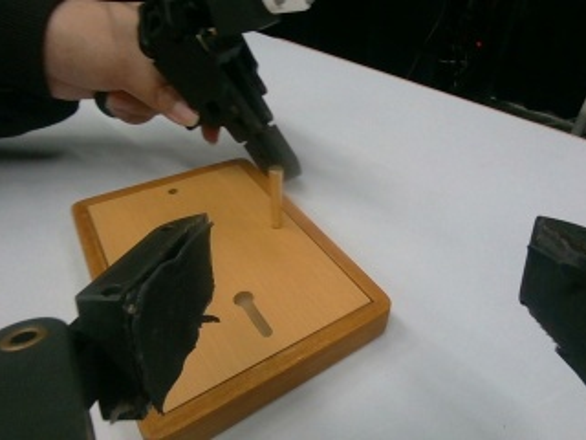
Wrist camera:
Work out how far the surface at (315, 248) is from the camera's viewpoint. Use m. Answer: The depth is 0.226 metres.
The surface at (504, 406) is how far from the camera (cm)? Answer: I'd say 17.2 centimetres.
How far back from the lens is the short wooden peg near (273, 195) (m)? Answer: Looks like 0.234 metres.
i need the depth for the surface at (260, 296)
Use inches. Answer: Close to 7.8 inches.
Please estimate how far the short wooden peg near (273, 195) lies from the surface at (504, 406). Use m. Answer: It comes to 0.158 metres.
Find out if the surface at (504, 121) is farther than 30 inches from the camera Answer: no
